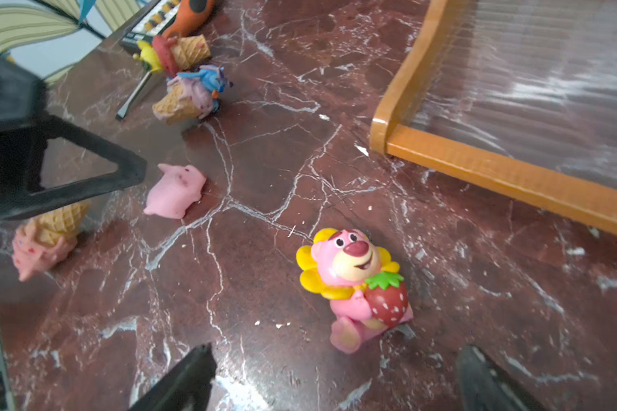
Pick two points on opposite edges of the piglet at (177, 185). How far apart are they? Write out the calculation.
Real span ≈ 4.0 cm
Edges: (168, 218), (182, 167)
Apparent span = √((182 - 168)² + (218 - 167)²) = 53 px
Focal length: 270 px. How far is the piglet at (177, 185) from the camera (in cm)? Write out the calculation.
Depth = focal length · real span / apparent span = 270 · 4.0 / 53 = 20.4 cm
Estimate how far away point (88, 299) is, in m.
0.22
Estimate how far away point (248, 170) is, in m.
0.23
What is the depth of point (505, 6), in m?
0.23
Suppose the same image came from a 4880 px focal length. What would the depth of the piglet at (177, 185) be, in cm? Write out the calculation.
Depth = focal length · real span / apparent span = 4880 · 4.0 / 53 = 368.3 cm
